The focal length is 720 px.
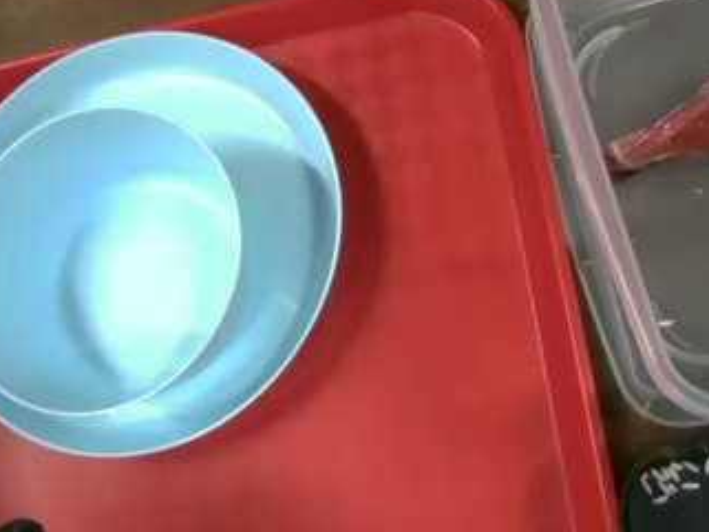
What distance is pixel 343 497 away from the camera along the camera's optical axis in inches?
10.85

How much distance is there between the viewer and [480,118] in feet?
0.985

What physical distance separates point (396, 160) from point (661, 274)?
116mm

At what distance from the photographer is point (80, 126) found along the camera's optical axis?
0.297 m

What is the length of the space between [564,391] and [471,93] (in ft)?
0.427

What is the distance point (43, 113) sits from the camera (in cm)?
34.3

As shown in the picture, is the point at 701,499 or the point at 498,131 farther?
the point at 498,131

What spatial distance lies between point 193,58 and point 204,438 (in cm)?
16.5

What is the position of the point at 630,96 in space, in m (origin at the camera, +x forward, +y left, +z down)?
(0.288, -0.113, -0.069)

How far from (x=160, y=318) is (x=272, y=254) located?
5.6 cm

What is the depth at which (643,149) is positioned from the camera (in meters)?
0.267

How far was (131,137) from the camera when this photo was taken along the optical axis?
0.303m

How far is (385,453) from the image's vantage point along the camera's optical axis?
0.905ft

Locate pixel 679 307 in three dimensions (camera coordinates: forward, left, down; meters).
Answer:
(0.263, -0.123, 0.016)

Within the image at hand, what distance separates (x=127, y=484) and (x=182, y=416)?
0.040 metres

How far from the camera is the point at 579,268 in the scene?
0.268 m

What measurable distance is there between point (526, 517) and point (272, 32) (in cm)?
23.3

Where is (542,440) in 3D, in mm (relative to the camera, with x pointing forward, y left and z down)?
(263, -71, 65)

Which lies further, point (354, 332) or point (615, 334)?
point (354, 332)

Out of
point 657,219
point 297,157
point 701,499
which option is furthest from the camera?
point 297,157

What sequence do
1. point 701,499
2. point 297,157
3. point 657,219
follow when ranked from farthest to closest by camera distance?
point 297,157 > point 657,219 > point 701,499

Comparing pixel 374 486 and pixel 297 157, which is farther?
pixel 297 157

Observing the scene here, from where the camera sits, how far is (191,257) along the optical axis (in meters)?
0.313
